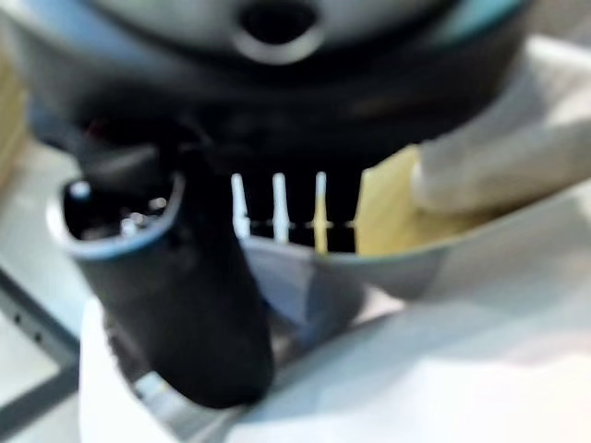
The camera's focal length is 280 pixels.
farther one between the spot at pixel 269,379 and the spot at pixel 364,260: spot at pixel 364,260
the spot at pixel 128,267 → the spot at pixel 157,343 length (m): 0.02
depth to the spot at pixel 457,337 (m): 0.10
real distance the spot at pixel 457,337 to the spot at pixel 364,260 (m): 0.04
